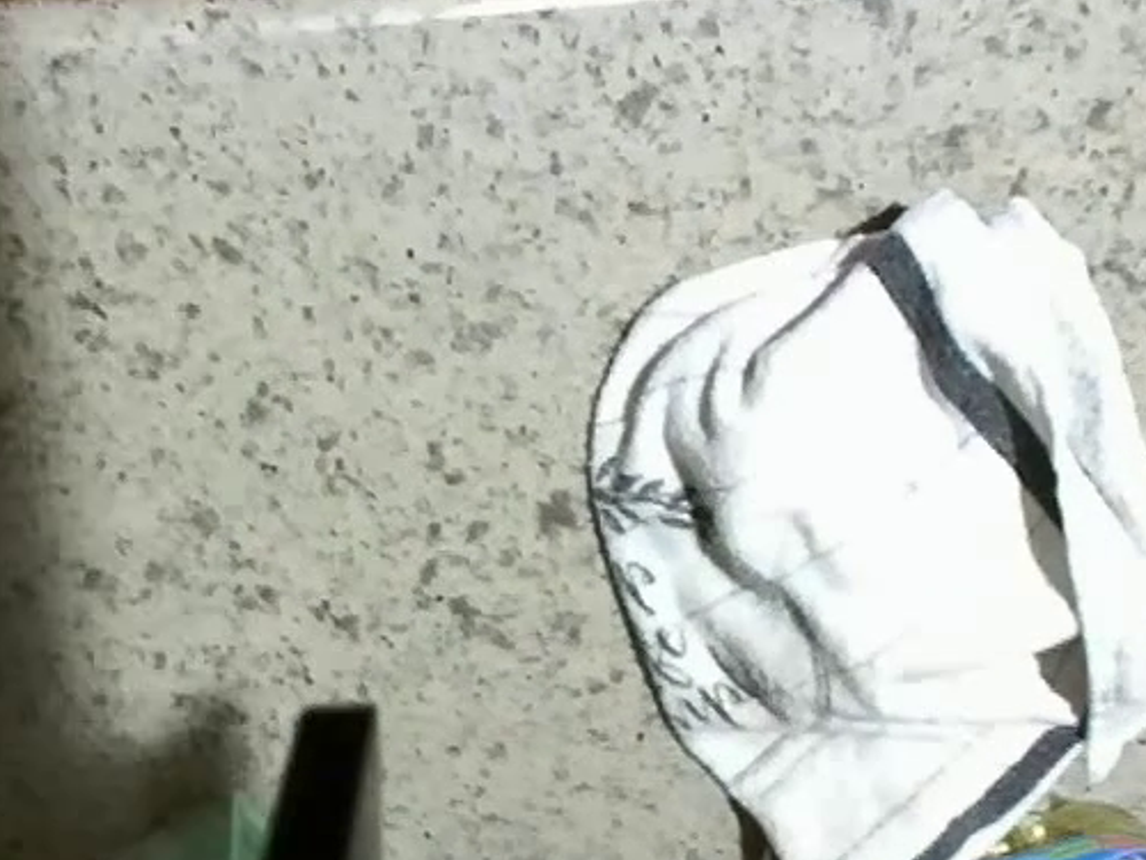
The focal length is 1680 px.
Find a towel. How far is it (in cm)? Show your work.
Pixel: (901, 546)
Opposite edges: (639, 652), (1144, 447)
Apparent span = sqrt((1144 - 639)**2 + (652 - 447)**2) = 545 px
Real span ~ 16.7 cm
Depth = focal length * real span / apparent span = 1680 * 16.7 / 545 = 51.5 cm
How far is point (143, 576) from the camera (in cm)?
52.4
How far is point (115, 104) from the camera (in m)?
0.472
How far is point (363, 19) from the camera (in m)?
0.474
